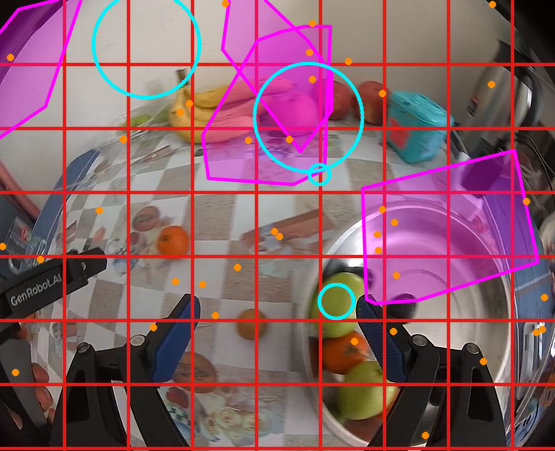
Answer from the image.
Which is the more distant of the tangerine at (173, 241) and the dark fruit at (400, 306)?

tangerine

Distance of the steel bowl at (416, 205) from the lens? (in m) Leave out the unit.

0.175

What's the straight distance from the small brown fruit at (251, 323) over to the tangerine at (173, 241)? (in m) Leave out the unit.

0.109

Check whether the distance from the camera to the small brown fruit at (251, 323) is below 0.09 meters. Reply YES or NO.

NO

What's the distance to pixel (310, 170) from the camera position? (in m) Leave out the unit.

0.249

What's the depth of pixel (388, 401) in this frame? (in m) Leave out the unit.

0.090

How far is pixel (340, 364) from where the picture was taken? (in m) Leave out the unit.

0.125

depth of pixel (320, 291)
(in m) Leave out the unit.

0.142

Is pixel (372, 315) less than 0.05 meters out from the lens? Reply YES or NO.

NO

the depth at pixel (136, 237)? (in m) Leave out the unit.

0.233

